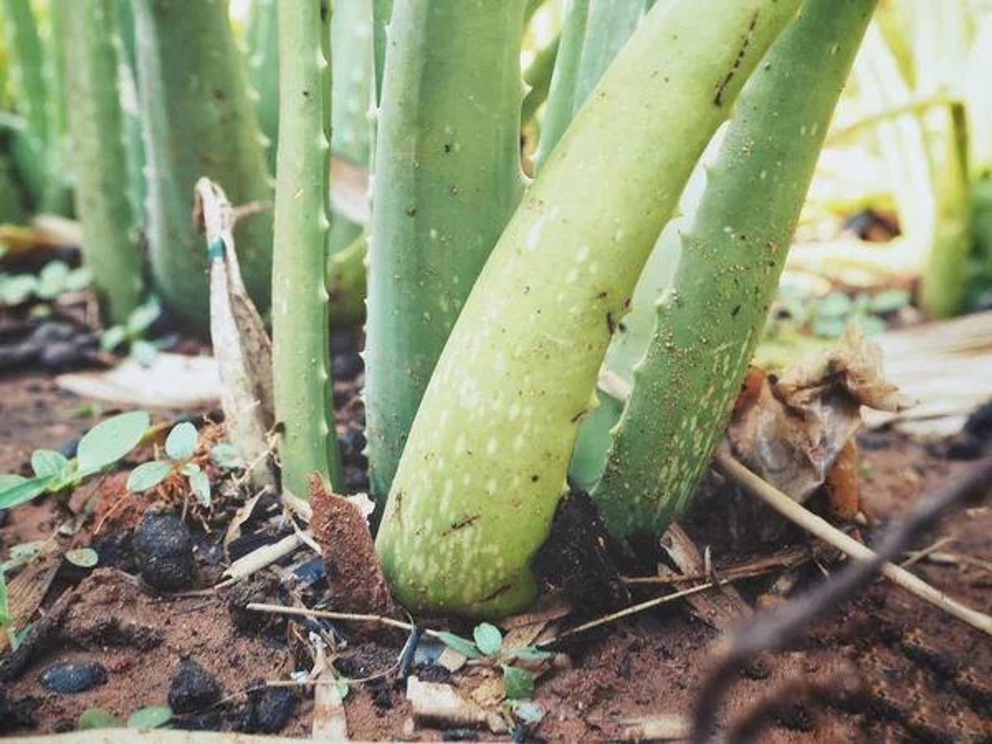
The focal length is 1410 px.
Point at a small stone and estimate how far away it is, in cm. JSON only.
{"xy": [164, 549], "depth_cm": 49.1}
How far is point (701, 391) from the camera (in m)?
0.487
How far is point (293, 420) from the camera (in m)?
0.514
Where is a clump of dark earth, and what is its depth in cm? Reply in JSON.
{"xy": [581, 558], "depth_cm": 47.7}
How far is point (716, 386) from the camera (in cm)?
48.9
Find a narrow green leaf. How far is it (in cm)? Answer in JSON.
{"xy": [111, 440], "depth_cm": 49.5}
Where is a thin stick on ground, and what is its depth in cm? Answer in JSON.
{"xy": [634, 610], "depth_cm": 48.7}
